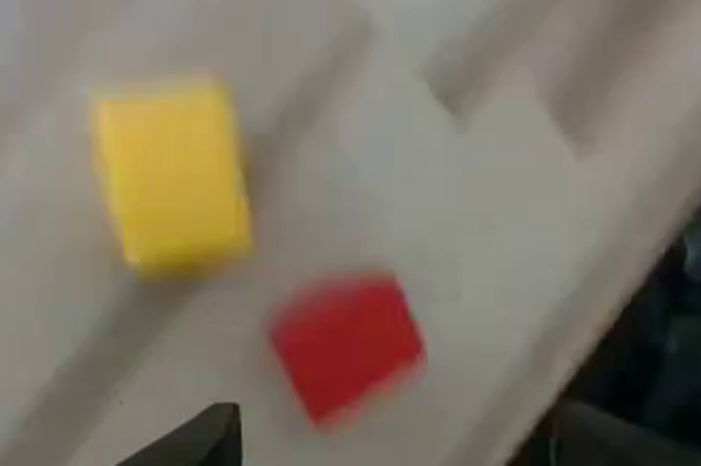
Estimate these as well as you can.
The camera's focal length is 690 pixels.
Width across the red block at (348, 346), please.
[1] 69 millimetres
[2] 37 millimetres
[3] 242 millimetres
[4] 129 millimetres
[2] 37 millimetres
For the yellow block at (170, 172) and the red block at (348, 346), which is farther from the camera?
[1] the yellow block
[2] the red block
[2] the red block
